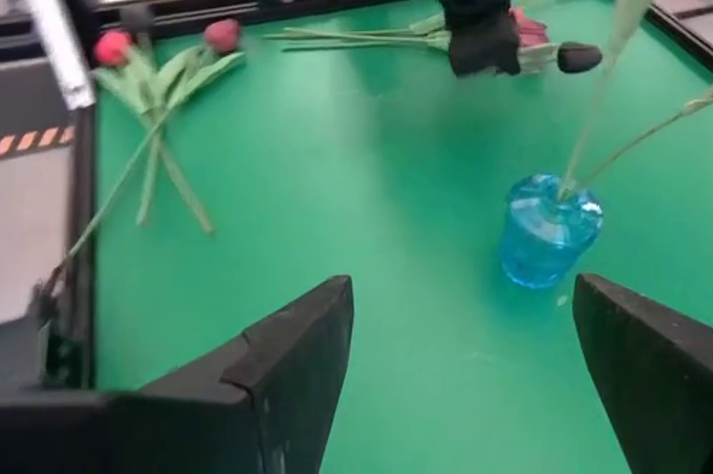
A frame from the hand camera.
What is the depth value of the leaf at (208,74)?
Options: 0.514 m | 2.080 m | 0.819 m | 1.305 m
0.514 m
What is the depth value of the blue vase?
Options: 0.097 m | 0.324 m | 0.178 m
0.324 m
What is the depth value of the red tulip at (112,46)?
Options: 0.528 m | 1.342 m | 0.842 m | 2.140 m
0.528 m
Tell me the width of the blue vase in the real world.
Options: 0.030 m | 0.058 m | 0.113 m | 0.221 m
0.058 m
